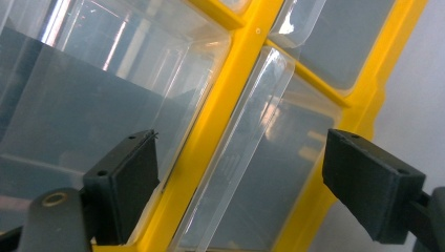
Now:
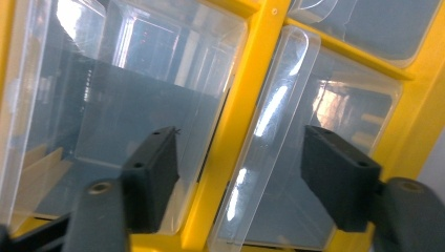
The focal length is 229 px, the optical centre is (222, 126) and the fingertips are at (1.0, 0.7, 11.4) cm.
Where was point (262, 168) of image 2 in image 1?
[232, 177]
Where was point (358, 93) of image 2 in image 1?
[305, 113]
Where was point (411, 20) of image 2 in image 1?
[353, 59]
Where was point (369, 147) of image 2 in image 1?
[314, 161]
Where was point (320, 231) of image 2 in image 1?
[267, 235]
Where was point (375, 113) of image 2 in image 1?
[319, 132]
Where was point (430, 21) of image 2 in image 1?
[365, 62]
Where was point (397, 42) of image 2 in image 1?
[342, 75]
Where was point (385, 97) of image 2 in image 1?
[328, 119]
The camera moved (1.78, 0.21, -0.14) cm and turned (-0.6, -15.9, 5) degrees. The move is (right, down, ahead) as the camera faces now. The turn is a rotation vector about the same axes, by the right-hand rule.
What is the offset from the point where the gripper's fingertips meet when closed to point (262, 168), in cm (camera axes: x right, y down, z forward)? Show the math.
In image 1: (232, 177)
Lens distortion: small
Corrected for the turn = (232, 177) rotated by (0.6, 15.9, -5) degrees = (303, 173)
Disparity in x = 303 - 262 = 41 px
Pixels from centre = 303 - 222 = 81 px
Depth = (focal length * move right - pixels from centre * move ahead) / disparity = (229 * 1.78 - 81 * (-0.14)) / 41 = (407.62 - (-11.34)) / 41 = 418.96 / 41 = 10.2 cm
Right of the camera = (x - centre x) * depth / focal length = (262 - 222) * 10.2 / 229 = 1.8 cm
Down from the camera = (y - centre y) * depth / focal length = (168 - 126) * 10.2 / 229 = 1.9 cm
Offset = (right, down, depth) - fingertips = (1.8, 1.9, 10.2) - (1.0, 0.7, 11.4) = (0.8, 1.2, -1.2) cm
Would closing now pinch that exact spot? yes
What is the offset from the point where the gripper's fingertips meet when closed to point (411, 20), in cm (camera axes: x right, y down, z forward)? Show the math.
In image 1: (353, 59)
Lens distortion: small
Corrected for the turn = (353, 59) rotated by (0.6, 15.9, -5) degrees = (448, 23)
Disparity in x = 448 - 411 = 37 px
Pixels from centre = 448 - 222 = 226 px
Depth = (focal length * move right - pixels from centre * move ahead) / disparity = (229 * 1.78 - 226 * (-0.14)) / 37 = (407.62 - (-31.64)) / 37 = 439.26 / 37 = 11.9 cm
Right of the camera ~ 10.0 cm
Down from the camera ~ -5.6 cm
Offset = (right, down, depth) - fingertips = (10.0, -5.6, 11.9) - (1.0, 0.7, 11.4) = (9.0, -6.3, 0.5) cm
Would closing now pinch that exact spot? no
